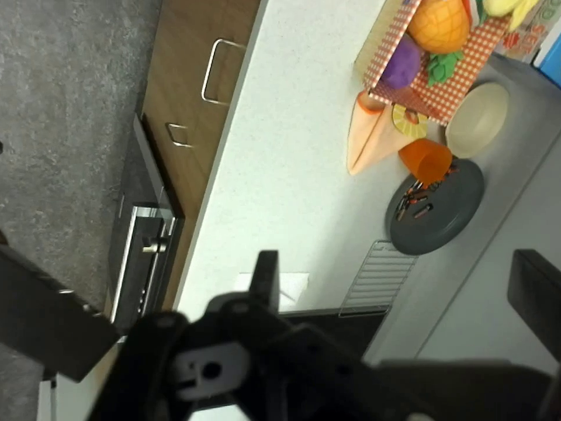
**Question:** What distance separates pixel [148, 98] from the camera, in inches? Digits only.
**Answer:** 52.5

**Question:** Give the depth of pixel [418, 289] relative to the camera. Report lengths in inches. Digits only.
**Answer:** 43.1

**Question:** Quick one: depth of pixel [106, 31], in inches? Digits only.
**Answer:** 54.3

**Question:** Report the depth value at pixel [325, 178]. Report lengths in inches. Digits only.
**Answer:** 31.2

**Question:** Which object, pixel [23, 352] or pixel [250, 134], has more distance to the camera?
**Answer:** pixel [250, 134]

**Question:** How far is pixel [54, 187] from me, looking through this camera, in inches? Digits only.
**Answer:** 63.1

**Question:** Report the point-to-point distance between pixel [23, 352] and pixel [418, 289]. Report lengths in inches. Digits only.
**Answer:** 39.7

